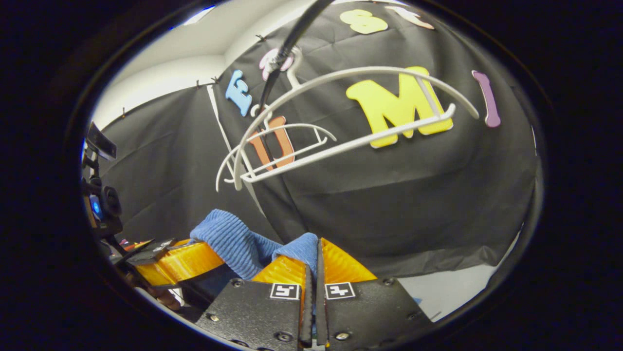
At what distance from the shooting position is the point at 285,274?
0.078m

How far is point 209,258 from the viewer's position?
0.102 m

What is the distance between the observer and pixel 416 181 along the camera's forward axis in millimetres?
561

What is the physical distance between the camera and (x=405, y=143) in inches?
20.53

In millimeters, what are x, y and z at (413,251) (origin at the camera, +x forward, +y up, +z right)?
(716, -508, 625)

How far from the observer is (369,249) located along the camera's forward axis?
836 millimetres

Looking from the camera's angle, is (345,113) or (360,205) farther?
(360,205)

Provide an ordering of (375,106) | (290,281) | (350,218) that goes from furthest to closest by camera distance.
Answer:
(350,218), (375,106), (290,281)

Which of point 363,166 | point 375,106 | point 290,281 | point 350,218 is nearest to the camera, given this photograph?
point 290,281

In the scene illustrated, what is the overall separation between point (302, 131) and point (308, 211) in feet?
1.657

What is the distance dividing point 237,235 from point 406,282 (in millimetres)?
1228

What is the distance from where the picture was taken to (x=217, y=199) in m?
0.767

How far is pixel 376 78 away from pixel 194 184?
1100 mm

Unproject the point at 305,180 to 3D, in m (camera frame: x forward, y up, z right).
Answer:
(0.798, -0.005, -0.038)

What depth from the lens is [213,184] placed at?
732mm

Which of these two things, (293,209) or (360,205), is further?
(293,209)

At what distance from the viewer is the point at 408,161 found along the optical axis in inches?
21.41

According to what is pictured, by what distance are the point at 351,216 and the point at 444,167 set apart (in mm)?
531

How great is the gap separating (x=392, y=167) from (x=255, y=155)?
2.115 ft

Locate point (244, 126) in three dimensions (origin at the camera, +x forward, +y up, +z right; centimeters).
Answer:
(74.8, 32.3, -37.5)

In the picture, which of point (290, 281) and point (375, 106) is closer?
point (290, 281)

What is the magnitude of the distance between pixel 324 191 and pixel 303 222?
307 mm

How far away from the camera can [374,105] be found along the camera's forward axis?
1.642ft
